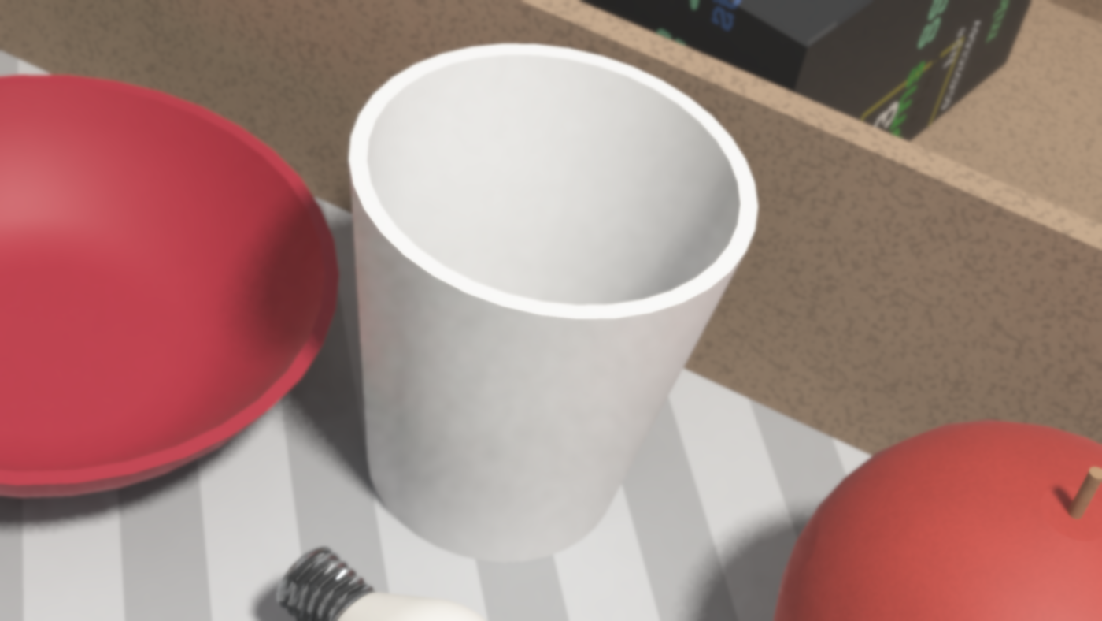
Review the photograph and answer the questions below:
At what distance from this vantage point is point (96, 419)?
0.392 metres

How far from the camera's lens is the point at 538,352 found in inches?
13.12

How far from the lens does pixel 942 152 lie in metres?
0.501

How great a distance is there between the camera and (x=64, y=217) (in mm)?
426

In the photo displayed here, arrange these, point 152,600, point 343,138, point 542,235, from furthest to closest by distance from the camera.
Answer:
point 343,138 → point 542,235 → point 152,600

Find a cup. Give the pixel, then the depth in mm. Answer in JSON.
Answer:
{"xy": [541, 220], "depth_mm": 397}

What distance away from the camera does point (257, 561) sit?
379 mm

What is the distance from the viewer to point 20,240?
423mm

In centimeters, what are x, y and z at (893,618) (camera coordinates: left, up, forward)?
(-5.5, -4.9, 31.6)

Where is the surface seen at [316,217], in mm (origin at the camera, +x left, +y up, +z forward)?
(48, 19, 407)

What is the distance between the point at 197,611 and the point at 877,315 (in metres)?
0.148

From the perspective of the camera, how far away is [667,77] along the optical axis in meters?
0.390

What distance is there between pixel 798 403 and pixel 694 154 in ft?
0.257

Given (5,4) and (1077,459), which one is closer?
(1077,459)

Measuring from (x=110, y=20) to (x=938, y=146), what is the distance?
208 millimetres

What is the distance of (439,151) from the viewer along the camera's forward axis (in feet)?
1.244

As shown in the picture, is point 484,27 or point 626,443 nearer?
point 626,443
